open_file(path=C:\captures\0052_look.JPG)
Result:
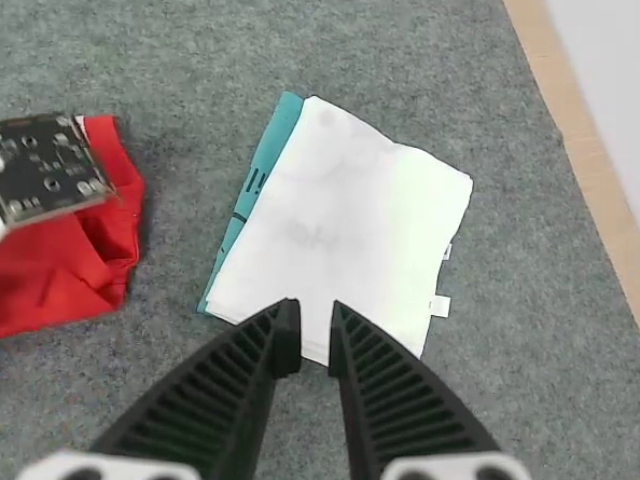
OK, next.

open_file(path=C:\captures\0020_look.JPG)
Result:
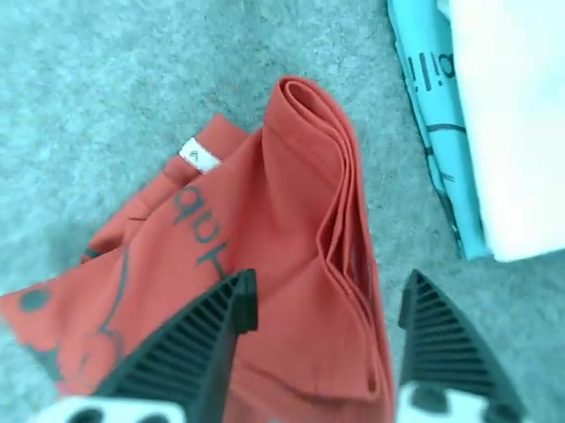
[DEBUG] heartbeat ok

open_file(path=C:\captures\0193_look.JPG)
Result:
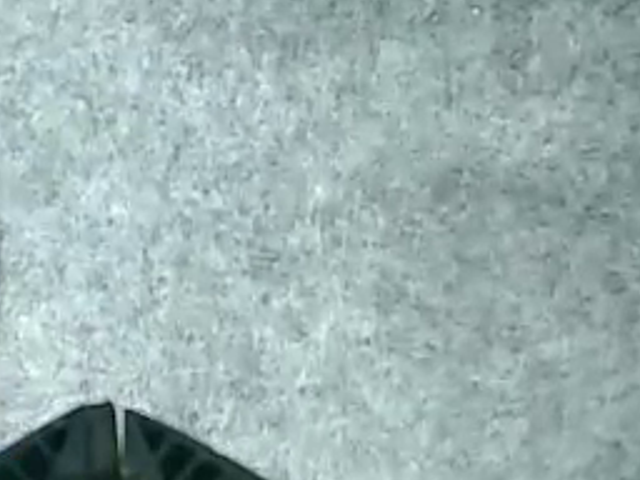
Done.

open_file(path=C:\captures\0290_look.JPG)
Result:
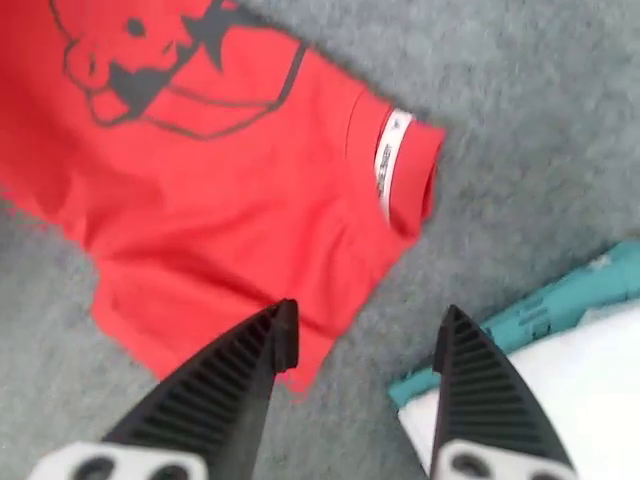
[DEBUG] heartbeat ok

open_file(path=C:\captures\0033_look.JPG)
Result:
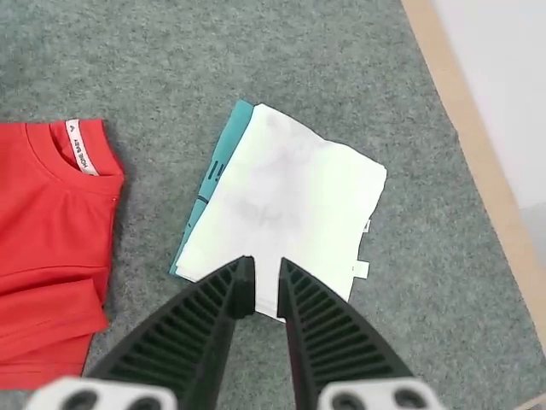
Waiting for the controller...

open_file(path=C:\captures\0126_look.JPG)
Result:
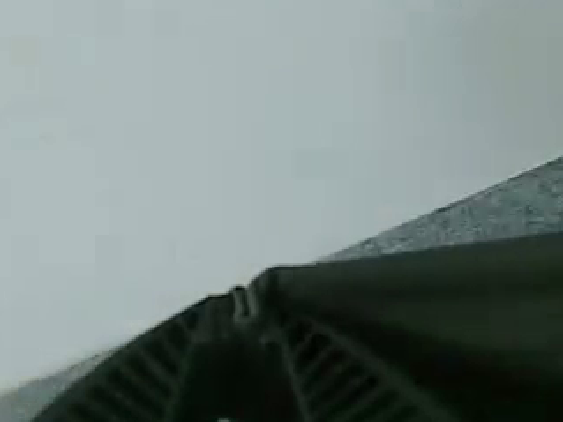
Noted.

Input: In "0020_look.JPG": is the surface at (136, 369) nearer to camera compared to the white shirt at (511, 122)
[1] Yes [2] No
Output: 1
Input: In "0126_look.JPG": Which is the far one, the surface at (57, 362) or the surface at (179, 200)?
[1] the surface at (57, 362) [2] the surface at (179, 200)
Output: 1
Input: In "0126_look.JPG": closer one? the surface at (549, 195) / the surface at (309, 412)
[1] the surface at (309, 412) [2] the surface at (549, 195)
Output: 1
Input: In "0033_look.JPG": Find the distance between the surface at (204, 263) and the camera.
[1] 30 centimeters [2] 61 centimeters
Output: 1
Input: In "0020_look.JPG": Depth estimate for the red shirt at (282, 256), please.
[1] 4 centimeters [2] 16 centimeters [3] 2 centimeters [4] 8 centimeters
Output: 2
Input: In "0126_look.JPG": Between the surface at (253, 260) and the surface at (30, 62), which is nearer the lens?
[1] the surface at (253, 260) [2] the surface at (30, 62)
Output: 2
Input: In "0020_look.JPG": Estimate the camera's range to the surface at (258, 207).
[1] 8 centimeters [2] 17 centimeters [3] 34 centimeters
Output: 2
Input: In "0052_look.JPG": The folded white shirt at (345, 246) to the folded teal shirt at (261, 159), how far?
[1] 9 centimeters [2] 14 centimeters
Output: 1
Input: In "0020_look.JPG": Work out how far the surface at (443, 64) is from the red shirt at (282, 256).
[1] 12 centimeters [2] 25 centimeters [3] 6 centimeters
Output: 1
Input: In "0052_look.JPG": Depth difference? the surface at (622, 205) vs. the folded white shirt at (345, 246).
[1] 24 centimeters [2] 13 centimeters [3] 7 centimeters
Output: 2
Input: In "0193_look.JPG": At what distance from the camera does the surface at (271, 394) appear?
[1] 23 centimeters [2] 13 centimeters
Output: 1
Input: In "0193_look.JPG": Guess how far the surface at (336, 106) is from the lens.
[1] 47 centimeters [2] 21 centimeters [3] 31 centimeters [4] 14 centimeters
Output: 2
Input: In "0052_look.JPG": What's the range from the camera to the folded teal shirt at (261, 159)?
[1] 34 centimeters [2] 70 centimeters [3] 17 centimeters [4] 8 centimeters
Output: 1
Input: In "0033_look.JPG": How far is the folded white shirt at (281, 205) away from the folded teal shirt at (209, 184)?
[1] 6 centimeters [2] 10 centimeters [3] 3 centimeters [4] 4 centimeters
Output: 1
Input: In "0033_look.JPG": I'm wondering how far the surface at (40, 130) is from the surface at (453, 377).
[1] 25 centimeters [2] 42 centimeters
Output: 2
